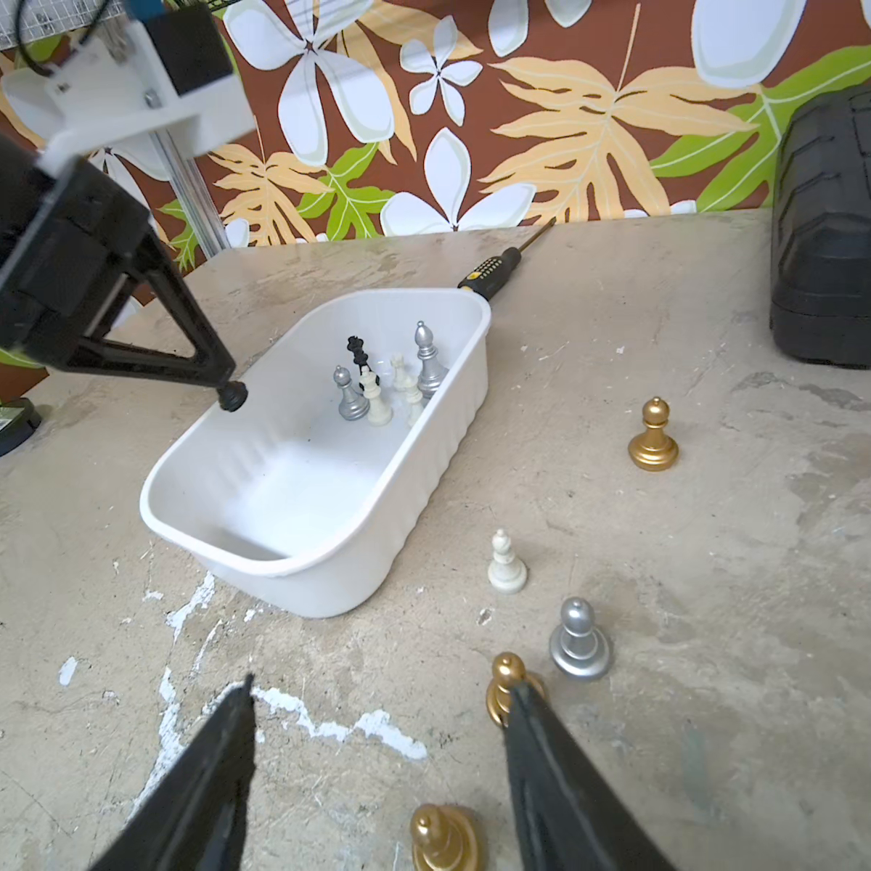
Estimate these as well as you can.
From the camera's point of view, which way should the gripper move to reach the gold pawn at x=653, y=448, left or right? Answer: Right.
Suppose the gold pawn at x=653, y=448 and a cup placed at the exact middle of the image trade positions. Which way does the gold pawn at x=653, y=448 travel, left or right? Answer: Left.
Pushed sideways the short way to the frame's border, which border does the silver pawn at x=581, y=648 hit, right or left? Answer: Right.
